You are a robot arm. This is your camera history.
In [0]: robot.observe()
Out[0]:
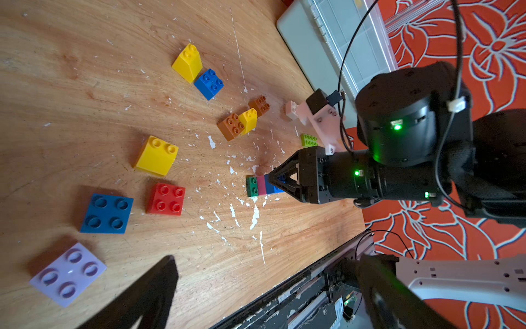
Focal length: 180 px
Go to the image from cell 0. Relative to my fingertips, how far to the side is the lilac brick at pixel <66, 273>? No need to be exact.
left 16cm
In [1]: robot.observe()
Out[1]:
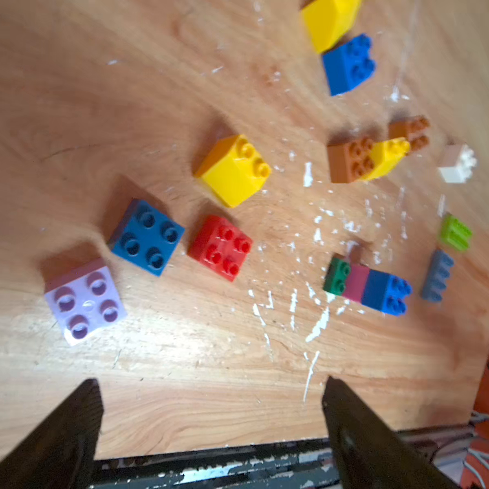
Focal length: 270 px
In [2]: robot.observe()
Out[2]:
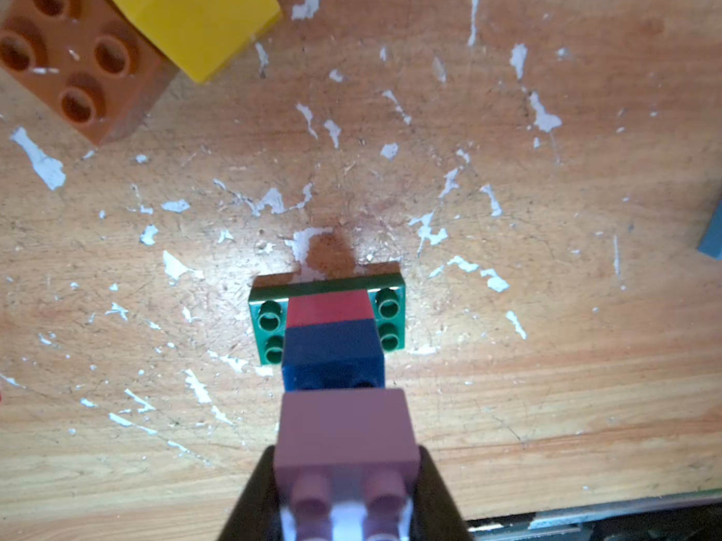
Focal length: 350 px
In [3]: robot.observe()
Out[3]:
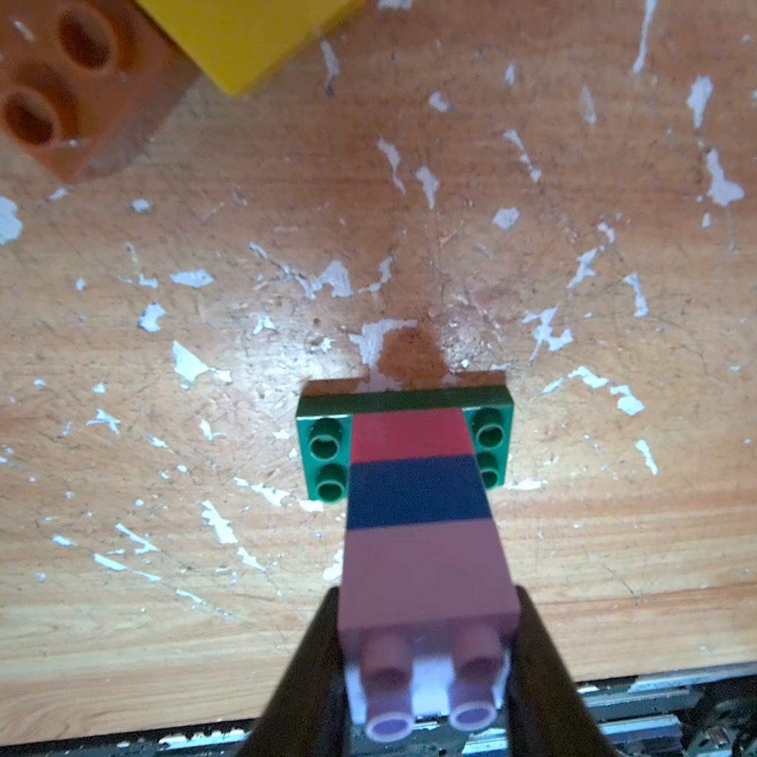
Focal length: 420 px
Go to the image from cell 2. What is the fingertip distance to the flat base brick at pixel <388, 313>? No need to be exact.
6cm
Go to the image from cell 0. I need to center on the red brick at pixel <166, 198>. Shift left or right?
left
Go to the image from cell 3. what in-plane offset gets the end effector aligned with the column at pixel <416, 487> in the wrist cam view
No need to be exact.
left 0cm, then up 2cm
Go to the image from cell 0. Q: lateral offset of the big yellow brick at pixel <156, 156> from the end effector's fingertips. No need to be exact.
left 12cm
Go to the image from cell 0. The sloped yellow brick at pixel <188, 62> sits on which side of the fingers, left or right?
left
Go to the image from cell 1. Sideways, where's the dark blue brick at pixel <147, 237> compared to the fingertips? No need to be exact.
left 3cm
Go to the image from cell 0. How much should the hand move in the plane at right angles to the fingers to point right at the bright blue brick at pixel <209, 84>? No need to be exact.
left 9cm, then up 6cm
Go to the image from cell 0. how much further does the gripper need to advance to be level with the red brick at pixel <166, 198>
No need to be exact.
10cm
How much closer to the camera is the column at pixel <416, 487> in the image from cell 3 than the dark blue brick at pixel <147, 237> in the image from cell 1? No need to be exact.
6cm
